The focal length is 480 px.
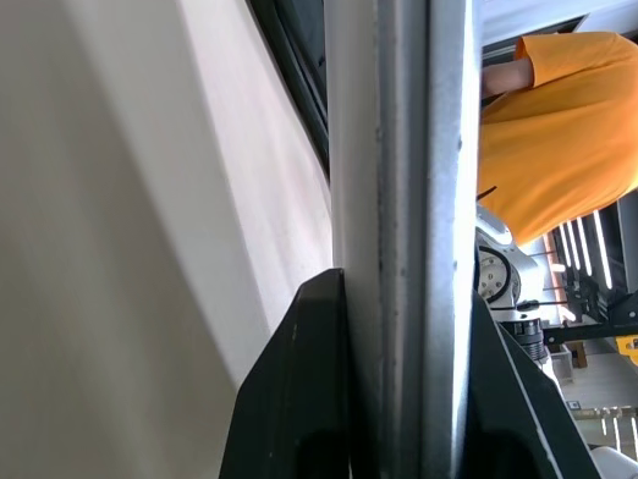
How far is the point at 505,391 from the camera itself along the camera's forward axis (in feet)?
0.206

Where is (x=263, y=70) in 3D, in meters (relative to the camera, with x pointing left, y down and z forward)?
(0.040, -0.122, 0.347)

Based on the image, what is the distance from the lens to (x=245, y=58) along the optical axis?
31.7cm

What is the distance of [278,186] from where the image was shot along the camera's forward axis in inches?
12.03

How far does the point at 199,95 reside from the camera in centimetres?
23.2

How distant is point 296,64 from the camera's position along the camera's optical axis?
38.2 cm

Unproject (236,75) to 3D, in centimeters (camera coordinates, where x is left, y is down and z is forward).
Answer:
(5.0, -9.9, 29.2)

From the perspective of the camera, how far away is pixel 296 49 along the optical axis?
1.242 ft

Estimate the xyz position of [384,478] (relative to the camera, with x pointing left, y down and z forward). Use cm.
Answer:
(-0.8, 3.0, 6.1)

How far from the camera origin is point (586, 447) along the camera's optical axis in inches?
2.34

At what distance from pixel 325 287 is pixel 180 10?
0.212m

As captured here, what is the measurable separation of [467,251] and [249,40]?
31.6 centimetres

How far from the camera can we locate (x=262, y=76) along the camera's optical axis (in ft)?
1.116

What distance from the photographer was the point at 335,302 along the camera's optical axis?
0.074 meters
